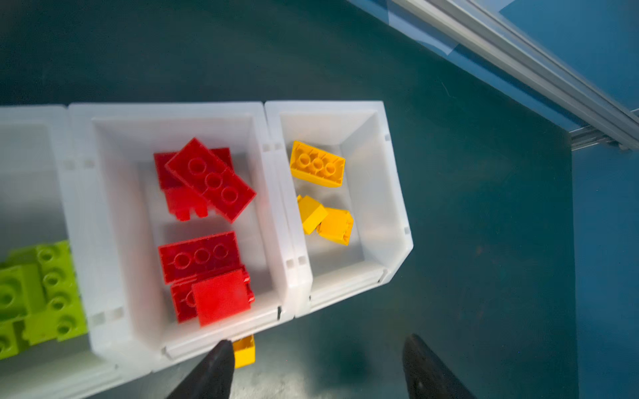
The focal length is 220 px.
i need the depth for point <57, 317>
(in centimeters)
15.4
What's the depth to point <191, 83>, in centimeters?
23.3
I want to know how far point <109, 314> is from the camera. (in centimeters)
13.5
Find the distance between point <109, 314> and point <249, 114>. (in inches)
6.0
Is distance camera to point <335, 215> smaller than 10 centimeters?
No.
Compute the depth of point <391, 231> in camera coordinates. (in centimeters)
22.7
